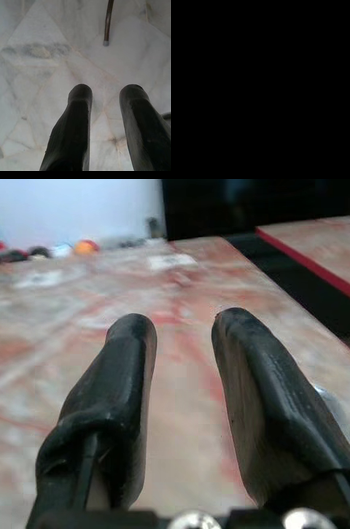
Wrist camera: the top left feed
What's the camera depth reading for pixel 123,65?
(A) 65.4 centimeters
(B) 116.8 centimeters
A
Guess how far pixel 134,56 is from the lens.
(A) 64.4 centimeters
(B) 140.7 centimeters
A
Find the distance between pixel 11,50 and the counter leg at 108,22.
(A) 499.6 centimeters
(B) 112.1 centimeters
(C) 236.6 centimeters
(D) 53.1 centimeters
D
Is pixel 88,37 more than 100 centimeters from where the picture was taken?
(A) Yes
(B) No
B
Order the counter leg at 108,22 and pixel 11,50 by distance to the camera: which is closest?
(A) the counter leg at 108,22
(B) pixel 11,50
A
